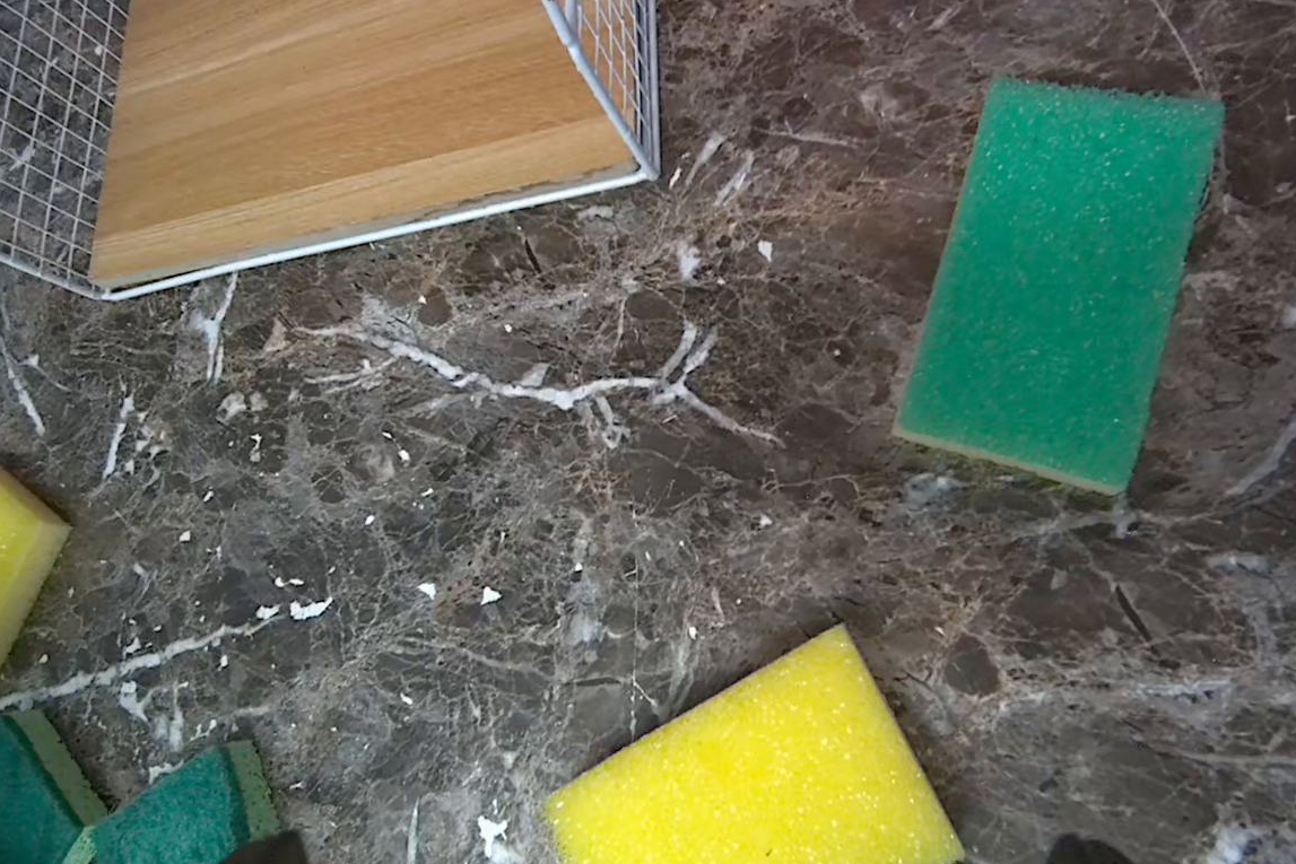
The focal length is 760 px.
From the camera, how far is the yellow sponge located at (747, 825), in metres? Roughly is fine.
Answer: 0.23 m
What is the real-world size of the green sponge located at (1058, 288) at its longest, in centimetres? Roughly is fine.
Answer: 12 cm
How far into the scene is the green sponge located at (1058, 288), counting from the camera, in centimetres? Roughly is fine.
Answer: 24 cm
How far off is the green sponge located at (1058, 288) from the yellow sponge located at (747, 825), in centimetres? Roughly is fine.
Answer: 18 cm
